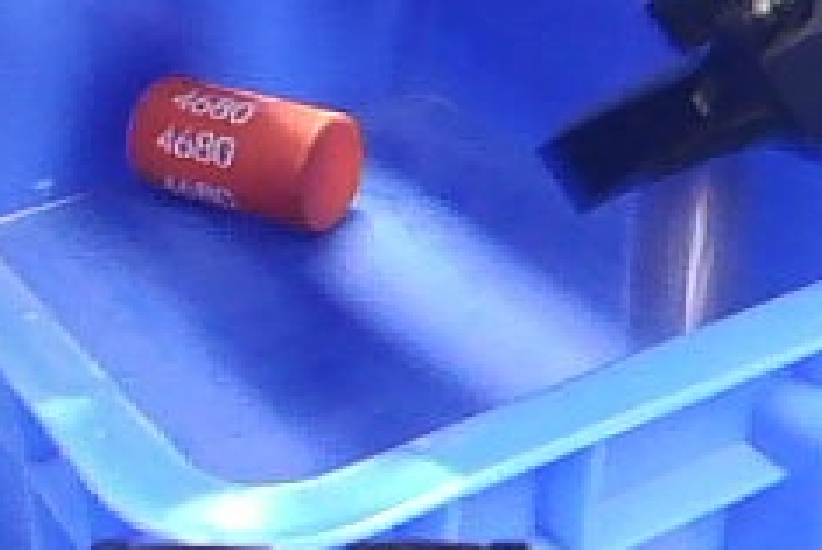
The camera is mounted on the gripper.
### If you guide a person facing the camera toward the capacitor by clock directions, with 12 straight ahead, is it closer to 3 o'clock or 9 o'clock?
3 o'clock

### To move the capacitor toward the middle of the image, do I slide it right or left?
Right

